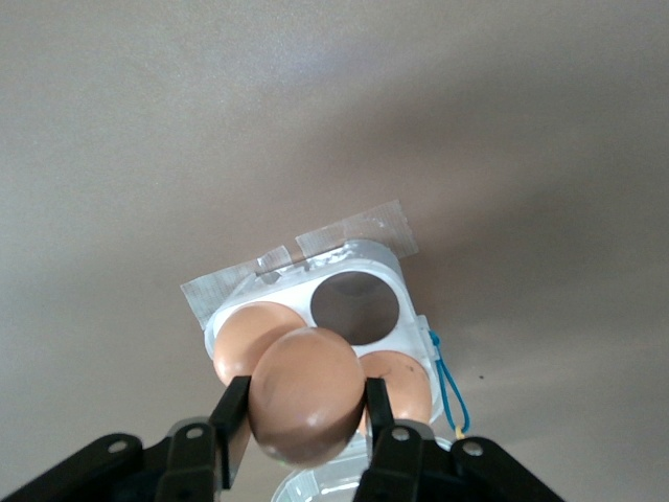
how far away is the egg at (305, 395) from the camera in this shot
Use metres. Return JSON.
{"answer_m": 0.14}

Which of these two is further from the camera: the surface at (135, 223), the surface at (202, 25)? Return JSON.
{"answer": "surface at (135, 223)"}

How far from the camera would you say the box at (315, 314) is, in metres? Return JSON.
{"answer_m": 0.20}

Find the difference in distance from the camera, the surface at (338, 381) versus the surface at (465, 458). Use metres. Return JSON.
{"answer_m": 0.04}

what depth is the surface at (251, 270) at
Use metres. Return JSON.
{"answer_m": 0.22}

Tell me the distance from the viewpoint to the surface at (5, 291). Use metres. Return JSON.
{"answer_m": 0.24}

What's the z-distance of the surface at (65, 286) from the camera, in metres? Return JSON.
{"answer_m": 0.24}

